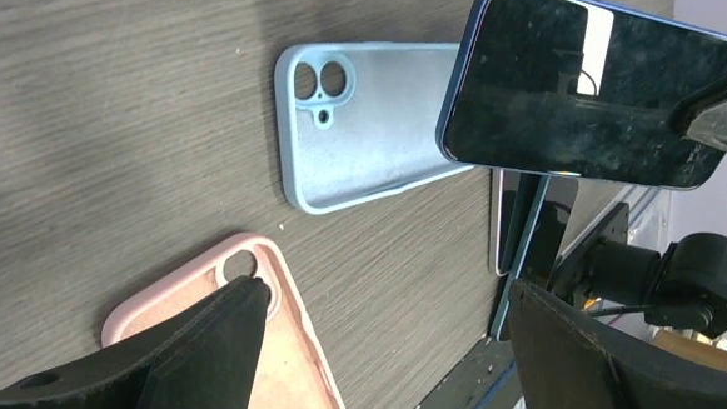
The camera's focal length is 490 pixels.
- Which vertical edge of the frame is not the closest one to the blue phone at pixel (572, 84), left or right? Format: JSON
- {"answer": "left"}
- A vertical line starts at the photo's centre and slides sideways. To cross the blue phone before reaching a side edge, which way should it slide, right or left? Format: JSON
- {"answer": "right"}
